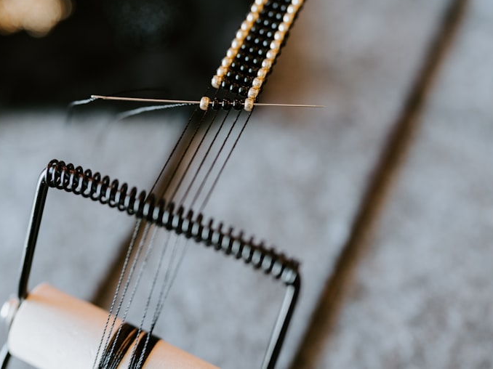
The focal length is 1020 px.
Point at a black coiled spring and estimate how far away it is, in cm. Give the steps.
Location: (170, 219)
Opposite edges: (48, 166), (297, 271)
Apparent size = sqrt((297 - 48)^2 + (271 - 166)^2) = 270 px
Actual size: about 6.1 cm
Depth = focal length * actual size / apparent size = 1020 * 6.1 / 270 = 23.0 cm
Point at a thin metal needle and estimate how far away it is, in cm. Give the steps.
Location: (193, 102)
Opposite edges: (91, 97), (322, 106)
Apparent size = sqrt((322 - 91)^2 + (106 - 97)^2) = 231 px
Actual size: about 5.5 cm
Depth = focal length * actual size / apparent size = 1020 * 5.5 / 231 = 24.3 cm
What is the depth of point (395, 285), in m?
0.29
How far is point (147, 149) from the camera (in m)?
0.32
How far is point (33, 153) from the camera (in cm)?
32.1
